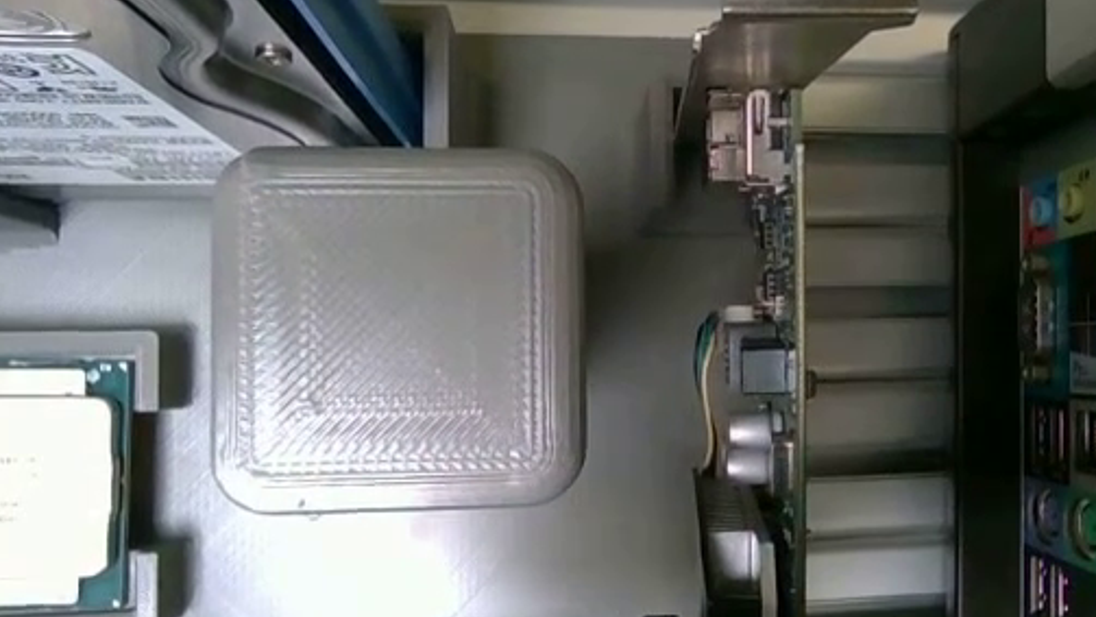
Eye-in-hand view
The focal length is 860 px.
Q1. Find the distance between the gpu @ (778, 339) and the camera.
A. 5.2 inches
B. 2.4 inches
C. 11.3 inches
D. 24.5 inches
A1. A

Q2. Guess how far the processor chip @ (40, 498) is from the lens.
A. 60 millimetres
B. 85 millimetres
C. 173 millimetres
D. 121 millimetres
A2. C

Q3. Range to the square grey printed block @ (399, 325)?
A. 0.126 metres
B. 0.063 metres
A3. B

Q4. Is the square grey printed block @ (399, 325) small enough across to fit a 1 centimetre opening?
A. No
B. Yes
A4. A

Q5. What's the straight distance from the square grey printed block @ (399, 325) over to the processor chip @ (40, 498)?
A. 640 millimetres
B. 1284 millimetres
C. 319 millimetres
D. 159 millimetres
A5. D

